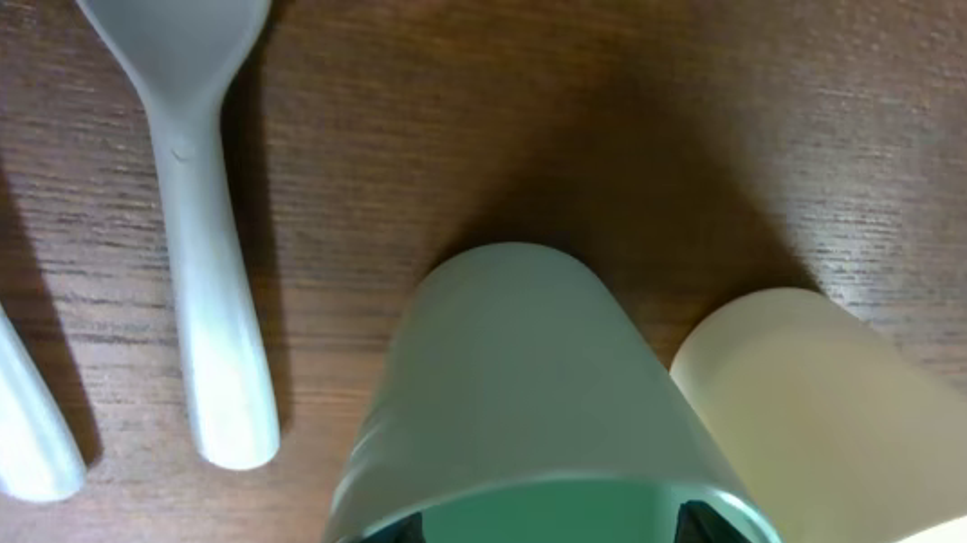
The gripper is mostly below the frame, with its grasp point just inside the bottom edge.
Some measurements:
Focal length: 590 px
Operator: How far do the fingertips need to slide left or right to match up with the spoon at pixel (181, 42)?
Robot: 71 millimetres to the left
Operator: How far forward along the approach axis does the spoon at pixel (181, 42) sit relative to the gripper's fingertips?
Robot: Approximately 51 millimetres
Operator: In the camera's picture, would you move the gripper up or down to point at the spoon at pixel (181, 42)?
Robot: Up
